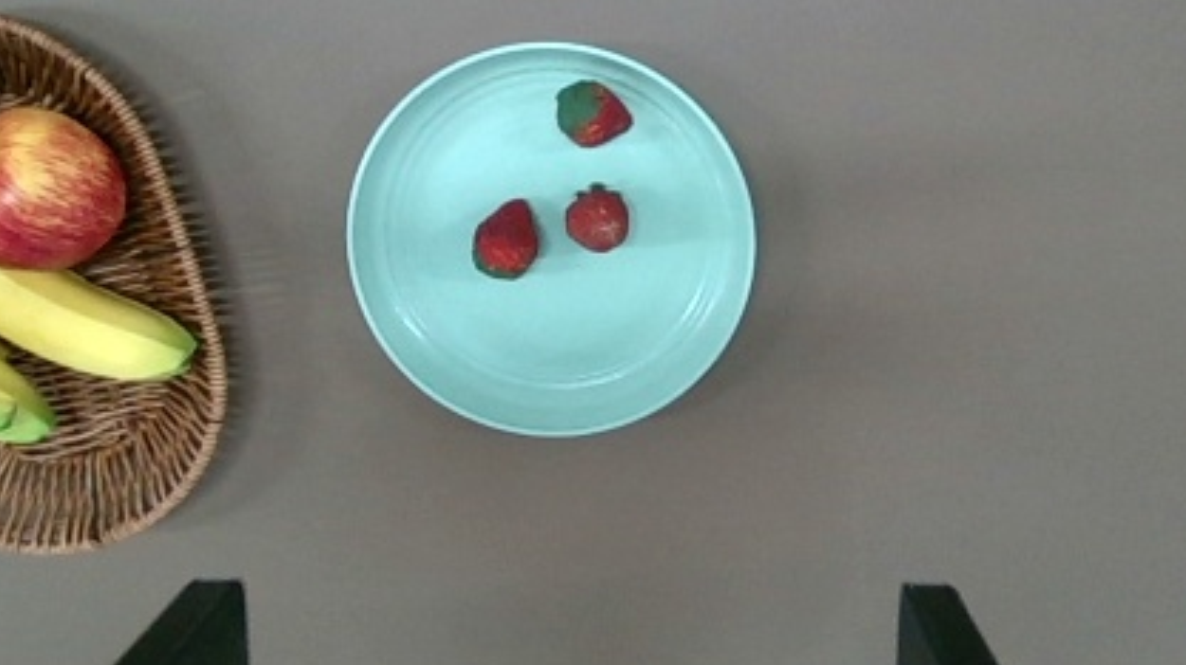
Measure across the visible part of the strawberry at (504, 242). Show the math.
Actual size ≈ 3.7 cm
Opposite edges: (504, 203), (504, 277)
Size in pixels = 277 - 203 = 74 px
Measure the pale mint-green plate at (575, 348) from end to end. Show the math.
Actual size ≈ 19.8 cm
Opposite edges: (348, 240), (755, 240)
Size in pixels = 755 - 348 = 407 px
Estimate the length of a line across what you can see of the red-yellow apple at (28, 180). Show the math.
Actual size ≈ 7.3 cm
Opposite edges: (28, 106), (28, 268)
Size in pixels = 268 - 106 = 162 px
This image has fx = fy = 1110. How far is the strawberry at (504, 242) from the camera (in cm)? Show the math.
Distance from the camera = focal length * actual size / size in pixels = 1110 * 3.7 / 74 = 55.5 cm
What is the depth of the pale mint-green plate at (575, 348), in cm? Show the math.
Distance from the camera = focal length * actual size / size in pixels = 1110 * 19.8 / 407 = 54.0 cm
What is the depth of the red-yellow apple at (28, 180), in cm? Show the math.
Distance from the camera = focal length * actual size / size in pixels = 1110 * 7.3 / 162 = 50.0 cm
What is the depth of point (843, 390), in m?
0.580
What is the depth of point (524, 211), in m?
0.542
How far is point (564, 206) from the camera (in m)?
0.552
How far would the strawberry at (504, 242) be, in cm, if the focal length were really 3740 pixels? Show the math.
Distance from the camera = focal length * actual size / size in pixels = 3740 * 3.7 / 74 = 187.0 cm
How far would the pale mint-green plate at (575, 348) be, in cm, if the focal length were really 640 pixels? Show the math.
Distance from the camera = focal length * actual size / size in pixels = 640 * 19.8 / 407 = 31.1 cm
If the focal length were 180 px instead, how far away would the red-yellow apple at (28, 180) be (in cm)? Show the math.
Distance from the camera = focal length * actual size / size in pixels = 180 * 7.3 / 162 = 8.1 cm
